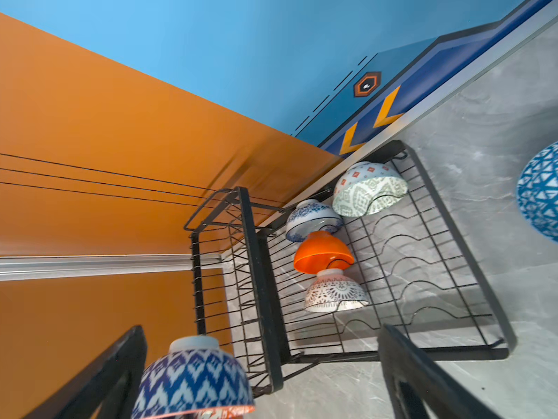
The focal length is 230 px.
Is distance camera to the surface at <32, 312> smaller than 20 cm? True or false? False.
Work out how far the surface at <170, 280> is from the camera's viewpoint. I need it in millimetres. That's 786 mm.
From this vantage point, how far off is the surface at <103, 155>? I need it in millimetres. Depth: 353 mm.
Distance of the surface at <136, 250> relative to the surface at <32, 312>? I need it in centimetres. 25.8 cm
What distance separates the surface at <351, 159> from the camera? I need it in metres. Approximately 0.530 m.
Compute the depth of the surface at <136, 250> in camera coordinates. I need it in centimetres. It's about 68.4 cm away.
